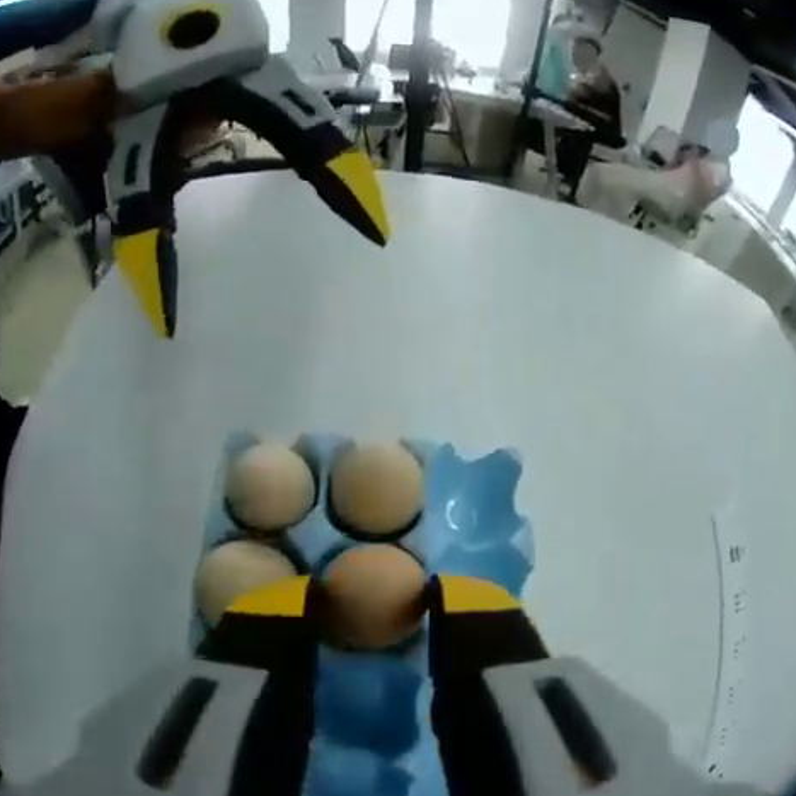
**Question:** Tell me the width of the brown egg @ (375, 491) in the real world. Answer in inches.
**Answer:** 1.5 inches

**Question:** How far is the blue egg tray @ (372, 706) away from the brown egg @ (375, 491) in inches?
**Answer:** 3.5 inches

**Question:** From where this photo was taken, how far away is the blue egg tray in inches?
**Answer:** 4.1 inches

